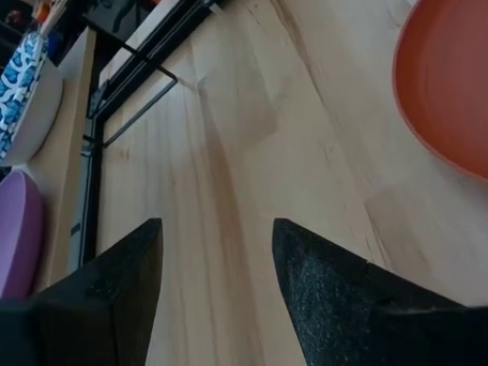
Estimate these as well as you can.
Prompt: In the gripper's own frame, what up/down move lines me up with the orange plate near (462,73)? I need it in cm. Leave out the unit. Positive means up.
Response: 4.2

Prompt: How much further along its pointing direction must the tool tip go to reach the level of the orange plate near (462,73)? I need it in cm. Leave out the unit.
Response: 14.2

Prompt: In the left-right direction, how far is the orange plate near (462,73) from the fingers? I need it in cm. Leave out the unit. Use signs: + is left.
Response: -16.9

